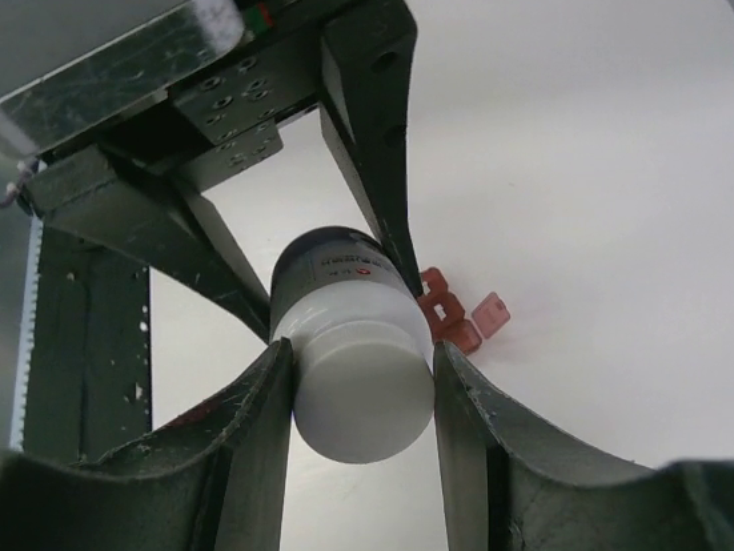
The Euclidean distance from the surface at column 546, row 213 to the surface at column 446, row 458 measures 43.5 centimetres.
Between the surface at column 705, row 65 and the surface at column 446, row 458, the more distant from the lens is the surface at column 705, row 65.
The surface at column 568, row 88 has a depth from the camera of 57.9 centimetres.
